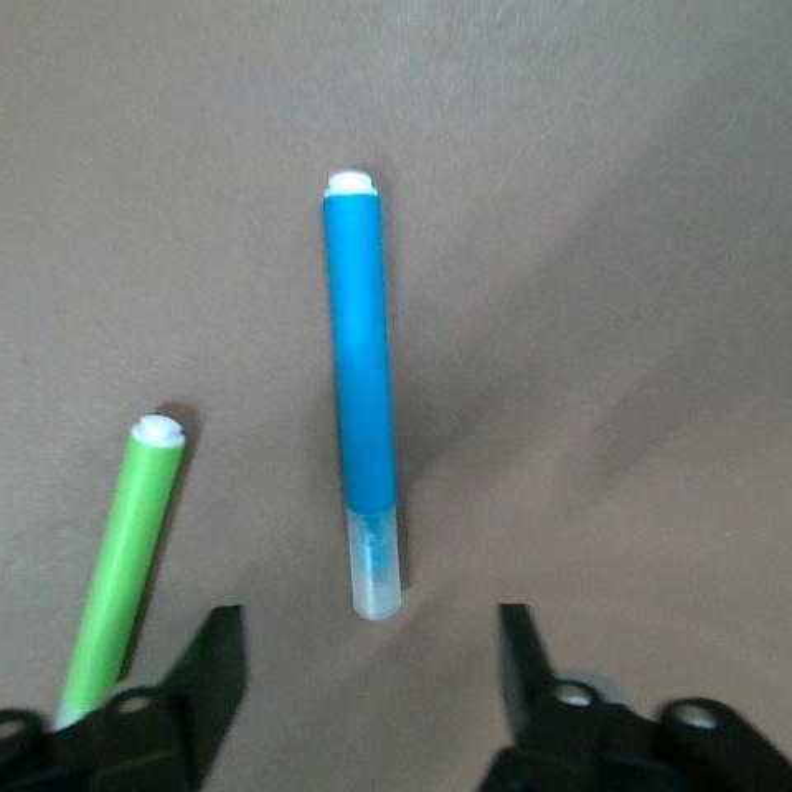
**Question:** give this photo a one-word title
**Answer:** markers

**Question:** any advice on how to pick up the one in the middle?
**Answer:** close the jaws gently across the middle of its barrel so it doesn't roll away.

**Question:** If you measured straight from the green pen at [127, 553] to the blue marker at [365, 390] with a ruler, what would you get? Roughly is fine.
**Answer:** 8 cm

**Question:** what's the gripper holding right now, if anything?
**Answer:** nothing, it's empty

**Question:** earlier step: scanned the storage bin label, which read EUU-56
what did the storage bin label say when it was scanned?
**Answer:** the storage bin label said EUU-56.

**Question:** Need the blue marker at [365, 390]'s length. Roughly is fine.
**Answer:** 14 cm

